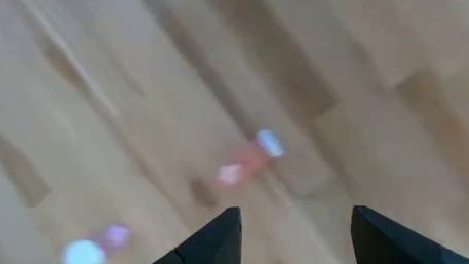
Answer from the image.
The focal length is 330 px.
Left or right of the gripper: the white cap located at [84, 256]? Left
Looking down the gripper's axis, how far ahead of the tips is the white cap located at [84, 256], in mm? 178 mm
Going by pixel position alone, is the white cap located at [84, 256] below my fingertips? Yes
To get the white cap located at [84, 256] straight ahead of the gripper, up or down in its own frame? Down
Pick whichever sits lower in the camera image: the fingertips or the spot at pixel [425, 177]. The fingertips
